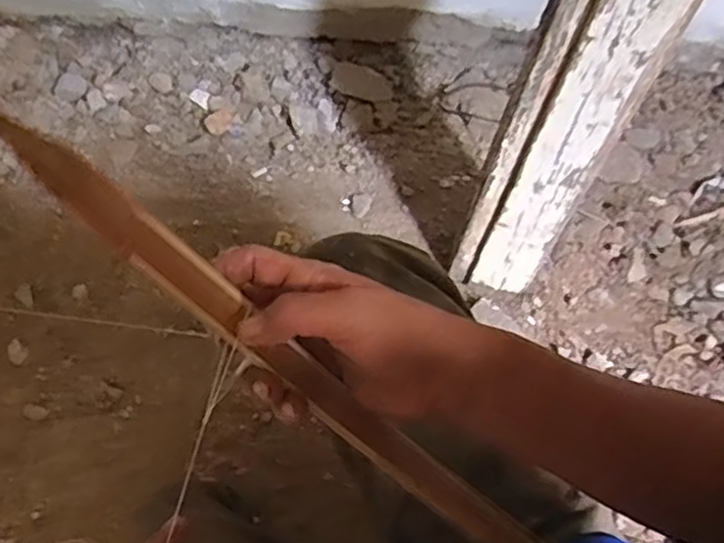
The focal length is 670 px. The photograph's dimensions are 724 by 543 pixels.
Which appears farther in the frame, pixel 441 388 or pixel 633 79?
pixel 633 79

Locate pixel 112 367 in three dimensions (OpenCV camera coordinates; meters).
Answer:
(-0.345, 0.133, 0.886)

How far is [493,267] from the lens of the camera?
916mm

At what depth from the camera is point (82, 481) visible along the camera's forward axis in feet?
2.64

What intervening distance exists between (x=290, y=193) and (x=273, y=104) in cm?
15.6

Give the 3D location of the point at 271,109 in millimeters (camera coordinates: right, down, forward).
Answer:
(-143, -243, 1051)

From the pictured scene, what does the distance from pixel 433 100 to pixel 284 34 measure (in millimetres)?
241

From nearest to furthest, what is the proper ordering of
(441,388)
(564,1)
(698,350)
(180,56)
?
(441,388) < (564,1) < (698,350) < (180,56)

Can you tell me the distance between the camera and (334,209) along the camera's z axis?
3.240 ft

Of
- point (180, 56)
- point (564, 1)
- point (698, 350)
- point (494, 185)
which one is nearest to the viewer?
point (564, 1)

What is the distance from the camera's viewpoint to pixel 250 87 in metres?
1.05

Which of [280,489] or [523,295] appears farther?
[523,295]

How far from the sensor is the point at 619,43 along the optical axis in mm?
632

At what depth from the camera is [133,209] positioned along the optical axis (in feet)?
1.16

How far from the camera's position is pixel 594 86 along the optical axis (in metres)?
0.67

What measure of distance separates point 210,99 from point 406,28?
1.002 ft

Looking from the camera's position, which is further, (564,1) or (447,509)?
(564,1)

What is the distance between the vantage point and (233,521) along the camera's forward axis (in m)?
0.71

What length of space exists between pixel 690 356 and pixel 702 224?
195 millimetres

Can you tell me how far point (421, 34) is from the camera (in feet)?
3.40

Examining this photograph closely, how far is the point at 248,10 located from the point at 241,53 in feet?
0.24

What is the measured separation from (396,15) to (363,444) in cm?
77.0

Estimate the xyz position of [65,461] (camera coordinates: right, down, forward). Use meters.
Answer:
(-0.388, 0.248, 0.817)
